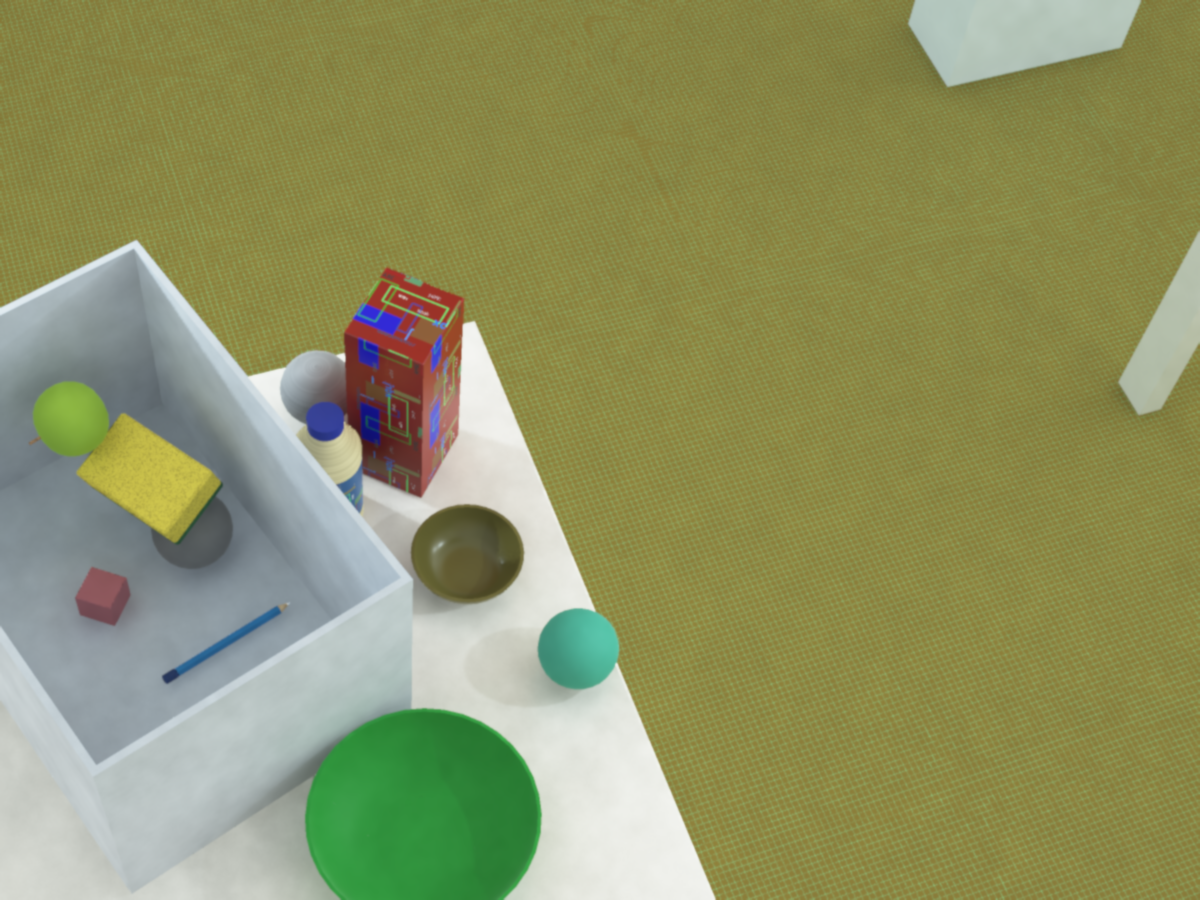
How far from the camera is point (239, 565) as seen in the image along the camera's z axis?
5.356 ft

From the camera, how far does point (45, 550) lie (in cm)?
162.5

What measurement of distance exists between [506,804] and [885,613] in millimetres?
1281

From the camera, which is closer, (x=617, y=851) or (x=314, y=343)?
(x=617, y=851)

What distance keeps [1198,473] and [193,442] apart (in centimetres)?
173.1

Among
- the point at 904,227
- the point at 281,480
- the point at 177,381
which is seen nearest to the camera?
the point at 281,480

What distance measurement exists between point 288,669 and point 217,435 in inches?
12.44

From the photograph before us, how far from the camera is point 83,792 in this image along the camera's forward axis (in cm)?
138.8

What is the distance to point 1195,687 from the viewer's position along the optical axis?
8.817ft

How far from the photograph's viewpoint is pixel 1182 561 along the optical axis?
2.800 metres

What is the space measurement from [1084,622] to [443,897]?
58.53 inches

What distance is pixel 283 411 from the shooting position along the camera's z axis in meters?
1.725

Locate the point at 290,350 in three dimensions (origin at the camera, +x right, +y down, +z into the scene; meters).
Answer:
(-0.460, -0.148, 2.870)

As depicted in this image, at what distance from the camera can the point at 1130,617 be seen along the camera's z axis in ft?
8.992

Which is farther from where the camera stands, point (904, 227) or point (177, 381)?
point (904, 227)

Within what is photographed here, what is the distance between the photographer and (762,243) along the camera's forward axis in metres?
3.062

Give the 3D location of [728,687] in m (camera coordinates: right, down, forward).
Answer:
(0.175, 0.323, 2.626)
